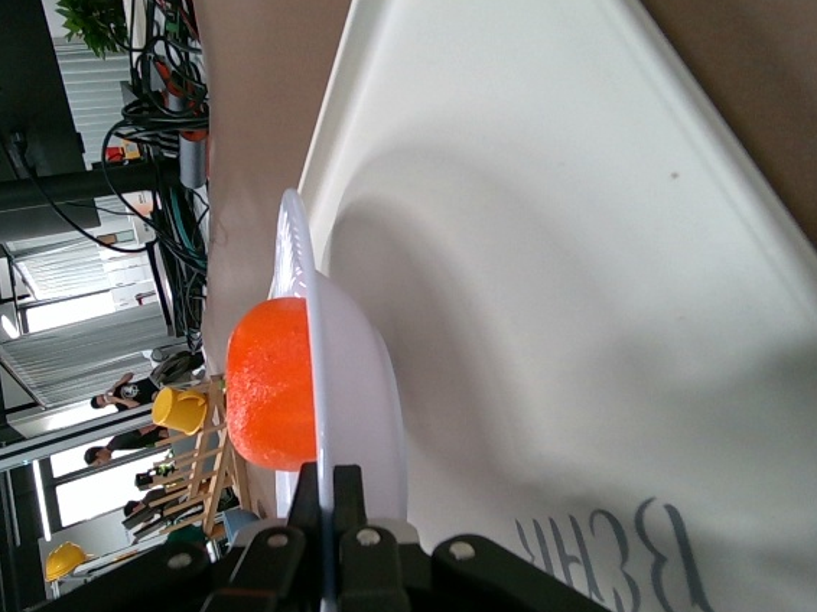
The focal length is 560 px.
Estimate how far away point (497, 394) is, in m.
0.188
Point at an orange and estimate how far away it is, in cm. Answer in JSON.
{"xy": [270, 384], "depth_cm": 19.3}
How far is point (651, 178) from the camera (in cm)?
11.3
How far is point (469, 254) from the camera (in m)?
0.182
